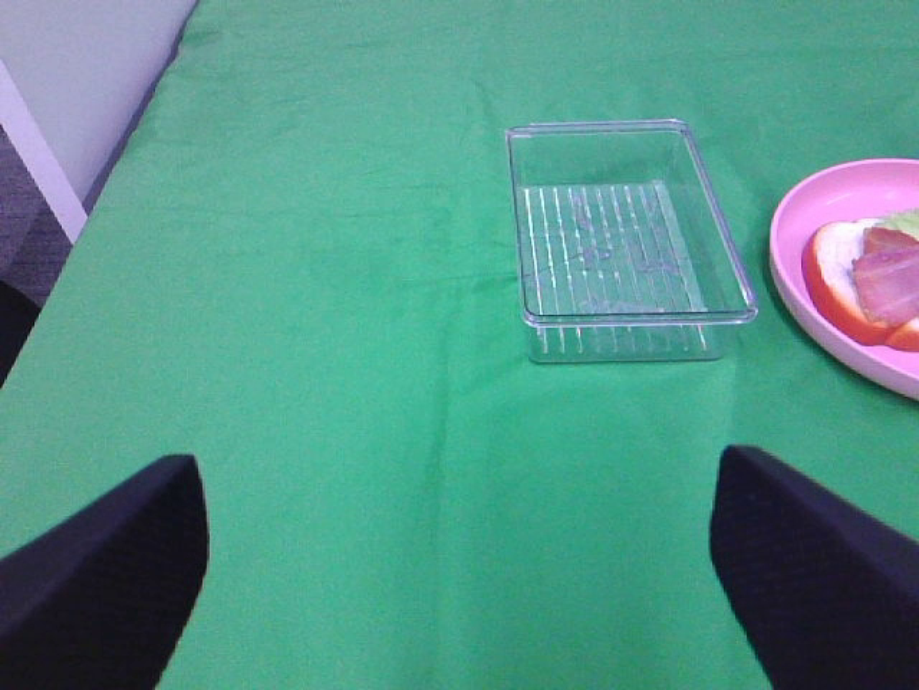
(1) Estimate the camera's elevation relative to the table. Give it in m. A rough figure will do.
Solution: 0.36 metres
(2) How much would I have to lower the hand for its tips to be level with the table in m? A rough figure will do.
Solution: 0.24 metres
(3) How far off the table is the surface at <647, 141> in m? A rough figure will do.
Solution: 0.03 metres
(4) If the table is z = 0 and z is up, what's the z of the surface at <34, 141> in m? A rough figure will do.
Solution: 0.04 metres
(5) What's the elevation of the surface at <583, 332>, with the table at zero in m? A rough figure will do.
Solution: 0.02 metres
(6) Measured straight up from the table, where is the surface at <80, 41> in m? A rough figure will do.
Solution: 0.07 metres
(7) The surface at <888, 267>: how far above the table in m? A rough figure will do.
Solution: 0.03 metres
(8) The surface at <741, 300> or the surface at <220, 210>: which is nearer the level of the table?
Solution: the surface at <220, 210>
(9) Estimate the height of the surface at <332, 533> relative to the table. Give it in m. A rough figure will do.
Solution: 0.00 metres
